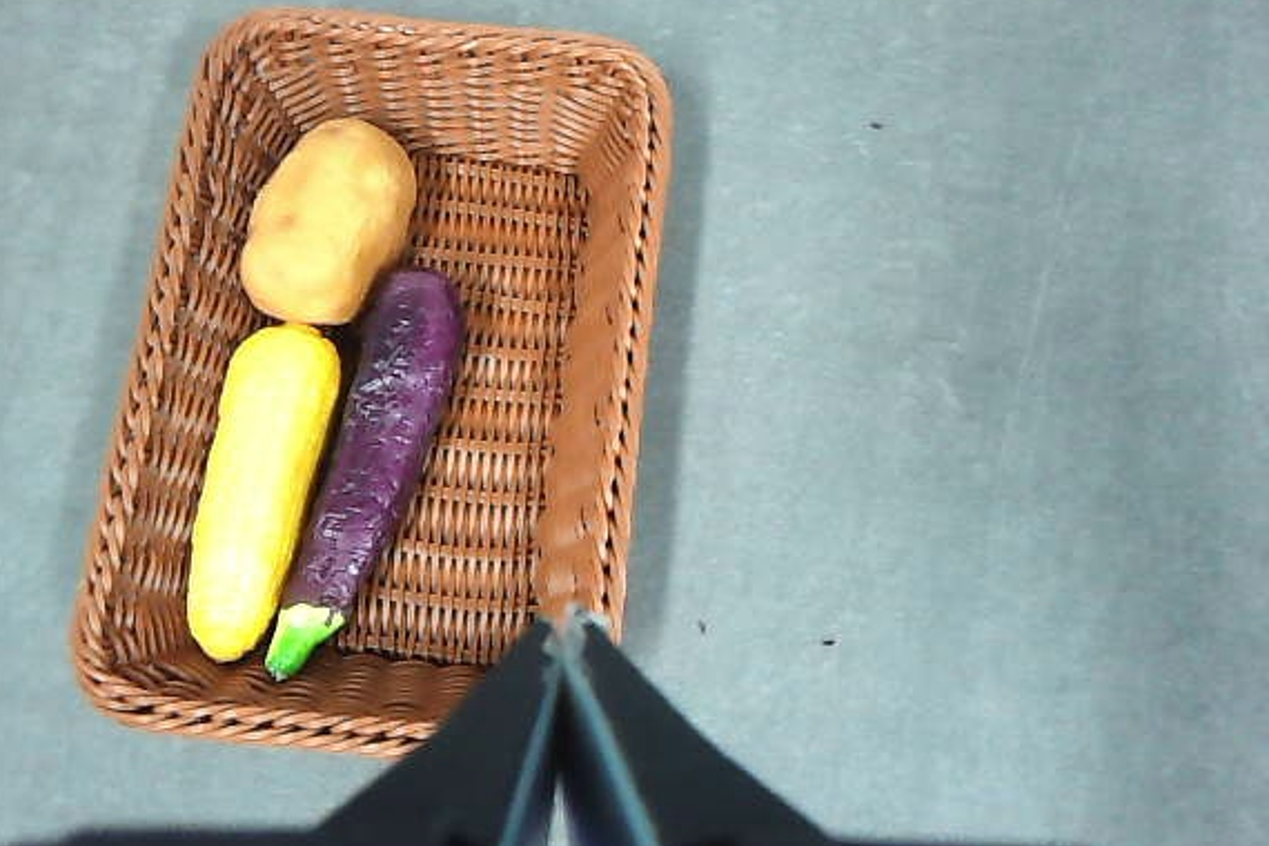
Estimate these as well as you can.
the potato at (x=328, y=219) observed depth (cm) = 39.5
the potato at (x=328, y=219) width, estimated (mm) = 59
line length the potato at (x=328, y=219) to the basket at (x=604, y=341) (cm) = 11.9
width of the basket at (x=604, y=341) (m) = 0.192
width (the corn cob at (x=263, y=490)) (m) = 0.039
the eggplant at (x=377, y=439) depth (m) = 0.390
